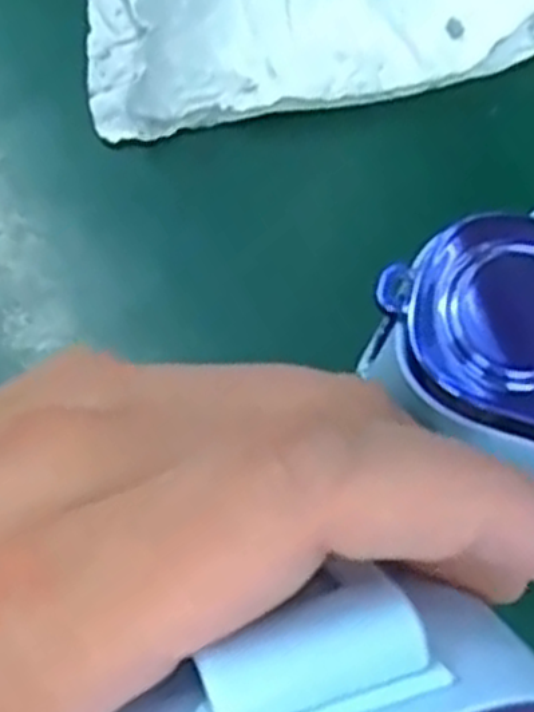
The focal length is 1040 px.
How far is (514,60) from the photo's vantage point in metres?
0.28

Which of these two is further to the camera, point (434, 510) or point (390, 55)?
point (390, 55)

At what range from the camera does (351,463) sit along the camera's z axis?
121 millimetres

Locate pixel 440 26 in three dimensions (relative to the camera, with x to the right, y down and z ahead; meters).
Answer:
(0.045, -0.084, 0.276)

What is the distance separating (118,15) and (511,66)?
10.3 centimetres

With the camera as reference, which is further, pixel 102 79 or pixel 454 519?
pixel 102 79

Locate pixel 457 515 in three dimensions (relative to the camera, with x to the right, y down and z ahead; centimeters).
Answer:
(2.3, 1.9, 12.5)

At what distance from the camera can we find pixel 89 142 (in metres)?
0.27

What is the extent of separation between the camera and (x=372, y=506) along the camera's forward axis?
12.2cm

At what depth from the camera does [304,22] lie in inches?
10.89

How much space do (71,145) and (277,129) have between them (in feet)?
0.17

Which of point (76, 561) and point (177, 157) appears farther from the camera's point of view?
point (177, 157)

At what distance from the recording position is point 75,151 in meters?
0.27

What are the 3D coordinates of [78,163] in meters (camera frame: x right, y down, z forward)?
(-0.049, -0.049, 0.269)

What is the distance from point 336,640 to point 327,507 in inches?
0.73

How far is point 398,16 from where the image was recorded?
276 millimetres

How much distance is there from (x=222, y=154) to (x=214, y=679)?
0.18m

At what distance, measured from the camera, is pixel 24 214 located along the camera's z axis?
265mm

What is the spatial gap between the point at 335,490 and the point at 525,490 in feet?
0.08

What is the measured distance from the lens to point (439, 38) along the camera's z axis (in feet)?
0.90

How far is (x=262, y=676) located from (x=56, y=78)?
19.4 cm
